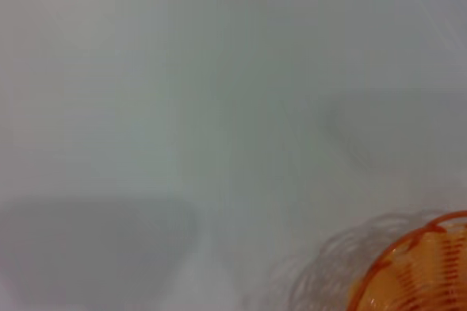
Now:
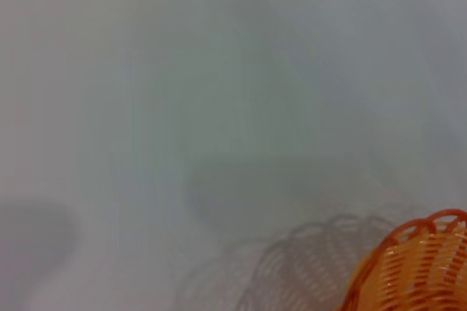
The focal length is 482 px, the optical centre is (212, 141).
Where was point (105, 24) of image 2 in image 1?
[332, 18]
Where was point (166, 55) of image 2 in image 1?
[383, 28]
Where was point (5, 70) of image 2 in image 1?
[284, 73]
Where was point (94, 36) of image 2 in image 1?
[329, 30]
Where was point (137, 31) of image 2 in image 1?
[356, 15]
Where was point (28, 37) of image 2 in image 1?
[288, 45]
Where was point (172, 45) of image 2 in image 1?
[385, 18]
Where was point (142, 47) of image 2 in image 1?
[363, 28]
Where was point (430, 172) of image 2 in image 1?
out of view
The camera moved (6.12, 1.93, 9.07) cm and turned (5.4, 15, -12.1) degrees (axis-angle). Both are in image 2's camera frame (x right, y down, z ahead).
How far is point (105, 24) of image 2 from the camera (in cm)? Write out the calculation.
In image 1: (332, 18)
Lens distortion: small
Without the rotation = (332, 18) rotated by (-5.4, -15, 12.1) degrees = (220, 82)
Disparity in x = 220 - 105 = 115 px
Pixels from centre = 220 - 212 = 8 px
Depth = (focal length * move right - pixels from centre * move ahead) / disparity = (482 * 6.12 - 8 * 9.07) / 115 = (2949.84 - 72.56) / 115 = 2877.28 / 115 = 25.0 cm
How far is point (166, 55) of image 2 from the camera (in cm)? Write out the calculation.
In image 1: (383, 28)
Lens distortion: small
Without the rotation = (383, 28) rotated by (-5.4, -15, 12.1) degrees = (263, 103)
Disparity in x = 263 - 166 = 97 px
Pixels from centre = 263 - 212 = 51 px
Depth = (focal length * move right - pixels from centre * move ahead) / disparity = (482 * 6.12 - 51 * 9.07) / 97 = (2949.84 - 462.57) / 97 = 2487.27 / 97 = 25.6 cm
